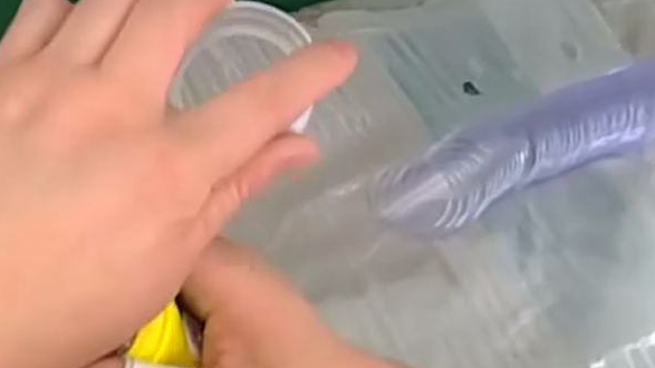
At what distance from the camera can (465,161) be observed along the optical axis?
1.577ft

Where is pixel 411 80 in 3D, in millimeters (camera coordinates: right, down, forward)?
(51, -63, 519)

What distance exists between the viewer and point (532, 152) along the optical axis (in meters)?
0.478

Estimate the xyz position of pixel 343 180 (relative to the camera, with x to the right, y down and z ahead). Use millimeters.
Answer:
(8, -2, 476)

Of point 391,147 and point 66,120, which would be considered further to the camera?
point 391,147

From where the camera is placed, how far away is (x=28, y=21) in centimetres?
24.7

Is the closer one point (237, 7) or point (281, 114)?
point (281, 114)

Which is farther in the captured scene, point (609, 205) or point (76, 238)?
point (609, 205)

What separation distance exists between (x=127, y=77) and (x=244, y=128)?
0.037 metres

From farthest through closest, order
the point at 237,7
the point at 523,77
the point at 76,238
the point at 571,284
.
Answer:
the point at 523,77
the point at 571,284
the point at 237,7
the point at 76,238

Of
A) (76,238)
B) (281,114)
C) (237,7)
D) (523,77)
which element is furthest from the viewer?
(523,77)

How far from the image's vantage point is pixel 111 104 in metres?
0.231

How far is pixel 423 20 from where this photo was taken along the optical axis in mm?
542

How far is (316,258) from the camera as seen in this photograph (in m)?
0.457

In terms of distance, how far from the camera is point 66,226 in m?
0.222

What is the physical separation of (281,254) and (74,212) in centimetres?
23.6

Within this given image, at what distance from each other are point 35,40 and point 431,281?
272 mm

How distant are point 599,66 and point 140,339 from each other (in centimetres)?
37.6

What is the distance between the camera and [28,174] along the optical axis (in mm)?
227

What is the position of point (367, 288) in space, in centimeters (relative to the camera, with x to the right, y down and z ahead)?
(2.1, 5.5, 45.4)

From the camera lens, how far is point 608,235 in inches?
18.96

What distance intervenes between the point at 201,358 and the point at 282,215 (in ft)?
0.575

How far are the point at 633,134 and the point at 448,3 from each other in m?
0.142
